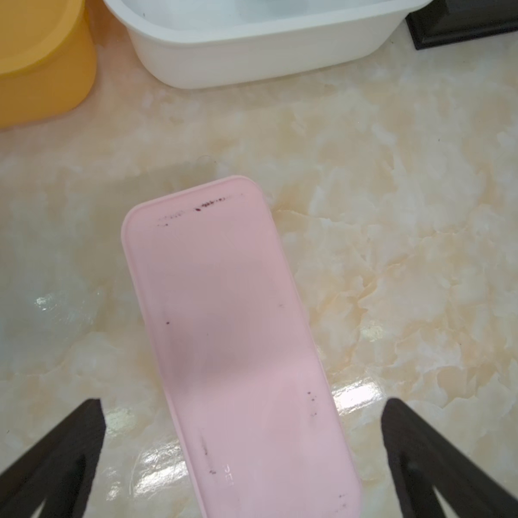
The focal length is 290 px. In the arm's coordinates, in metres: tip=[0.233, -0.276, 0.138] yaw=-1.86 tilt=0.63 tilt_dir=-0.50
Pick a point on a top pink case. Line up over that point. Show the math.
Top pink case: pixel (228, 323)
Spot straight below the gripper: (227, 368)
Offset right in the picture: about 0.000 m
Offset up in the picture: about 0.023 m
Picture right, in the arm's axes = (cos(yaw), sin(yaw)) = (cos(-1.86), sin(-1.86)) = (-0.285, -0.958)
Picture up, in the arm's axes = (-sin(yaw), cos(yaw)) = (0.958, -0.285)
Move = offset right * picture right + offset up * picture up = 0.000 * (-0.285, -0.958) + 0.023 * (0.958, -0.285) = (0.022, -0.007) m
New position = tip + move = (0.233, -0.276) + (0.022, -0.007) = (0.255, -0.283) m
Length of the move = sqrt(0.022^2 + (-0.007)^2) = 0.023 m
Lined up to begin with (within 0.02 m)? 0.023 >= 0.02, so no
